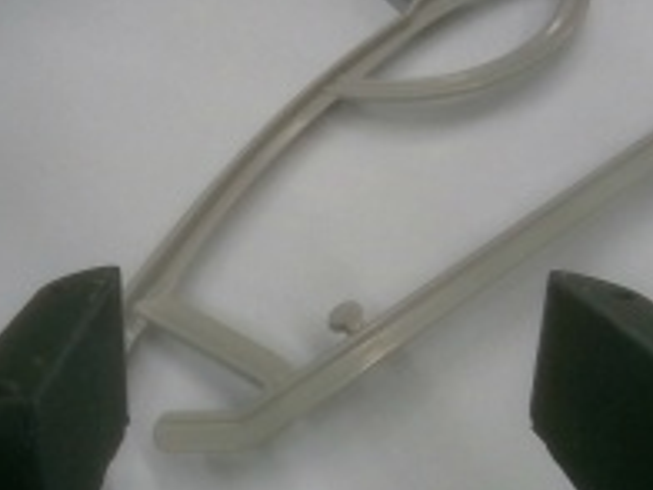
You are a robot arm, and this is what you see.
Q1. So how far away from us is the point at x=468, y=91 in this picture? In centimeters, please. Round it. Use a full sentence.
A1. Looking through the camera, the point at x=468, y=91 is about 26 centimeters away.

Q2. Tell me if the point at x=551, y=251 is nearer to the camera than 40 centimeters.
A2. yes

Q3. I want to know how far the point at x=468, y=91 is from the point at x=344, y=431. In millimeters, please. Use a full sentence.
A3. The vector from the point at x=468, y=91 to the point at x=344, y=431 has a length of 127 millimeters.

